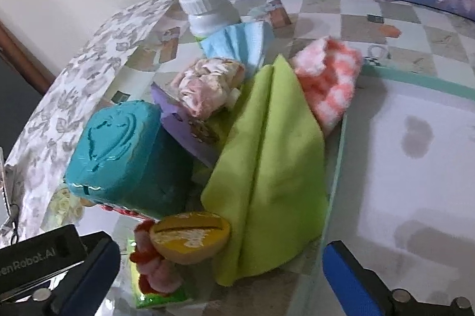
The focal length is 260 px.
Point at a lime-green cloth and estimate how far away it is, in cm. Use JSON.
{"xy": [266, 185], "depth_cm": 16.3}
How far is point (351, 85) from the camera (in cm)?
17.6
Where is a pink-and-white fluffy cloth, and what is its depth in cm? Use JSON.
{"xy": [328, 67], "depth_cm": 18.4}
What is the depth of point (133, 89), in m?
0.338
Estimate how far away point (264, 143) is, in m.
0.173
